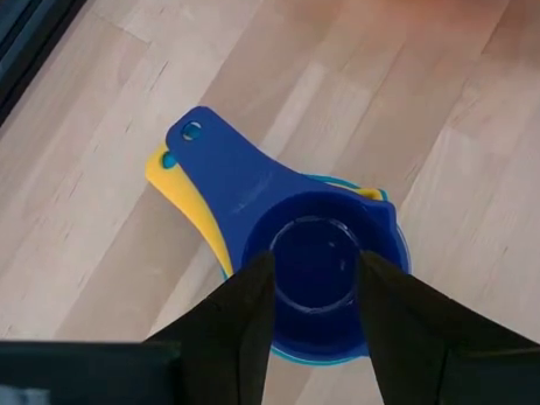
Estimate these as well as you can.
forward gripper travel left to the dark blue cup @ (287, 237):
7.2 centimeters
tool tip to the yellow cup @ (182, 195):
9.4 centimeters
side shift to align with the dark blue cup @ (287, 237):
left by 0.6 centimeters
